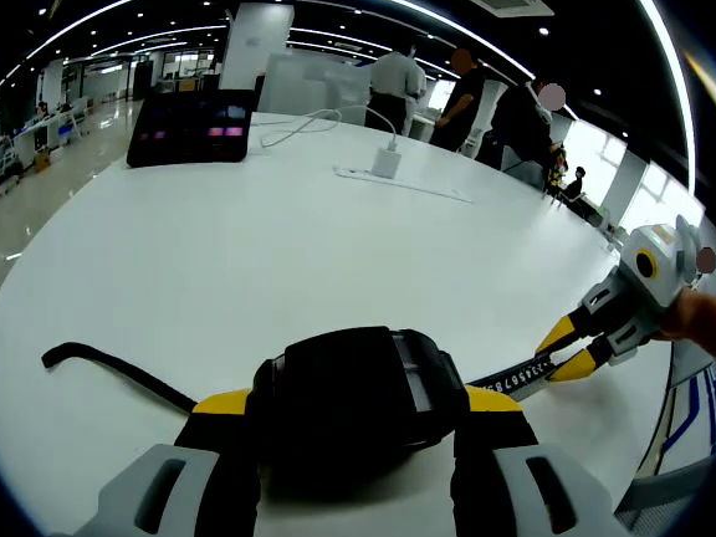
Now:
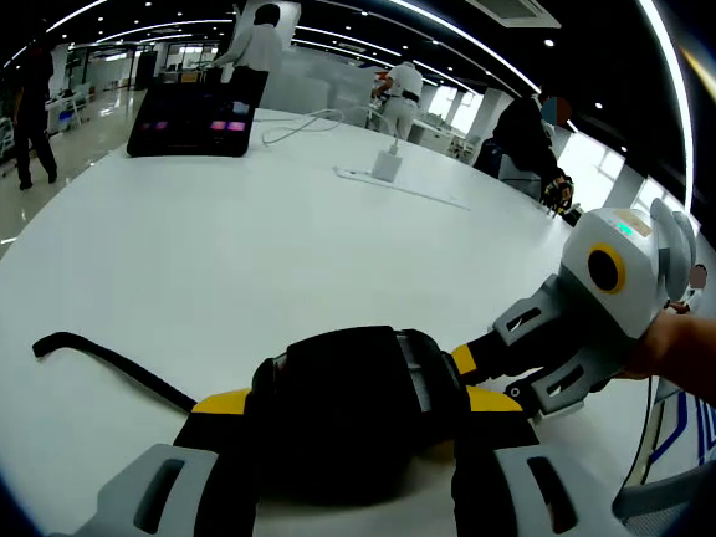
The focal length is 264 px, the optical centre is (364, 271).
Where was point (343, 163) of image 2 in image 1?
[342, 162]
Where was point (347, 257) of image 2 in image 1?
[347, 256]
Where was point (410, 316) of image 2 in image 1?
[412, 313]
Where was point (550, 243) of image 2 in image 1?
[557, 233]
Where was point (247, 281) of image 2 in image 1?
[248, 283]
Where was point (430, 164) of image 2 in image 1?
[431, 159]
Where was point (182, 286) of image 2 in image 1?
[184, 291]
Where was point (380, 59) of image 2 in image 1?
[377, 56]
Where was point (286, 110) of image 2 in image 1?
[283, 112]
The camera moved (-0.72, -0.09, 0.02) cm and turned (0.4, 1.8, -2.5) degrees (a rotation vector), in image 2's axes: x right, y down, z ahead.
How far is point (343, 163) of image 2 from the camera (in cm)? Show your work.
Same point in image 1: (342, 162)
Lens distortion: small
Without the rotation = (342, 162) rotated by (-0.4, -1.8, 2.5) degrees = (338, 163)
Disparity in x = 338 - 343 = -5 px, too small to triangulate
Estimated depth: about 49.2 cm
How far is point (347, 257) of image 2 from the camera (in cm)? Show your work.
Same point in image 1: (347, 256)
Lens distortion: small
Without the rotation = (347, 256) rotated by (-0.4, -1.8, 2.5) degrees = (339, 257)
Disparity in x = 339 - 347 = -8 px, too small to triangulate
Estimated depth: about 25.7 cm
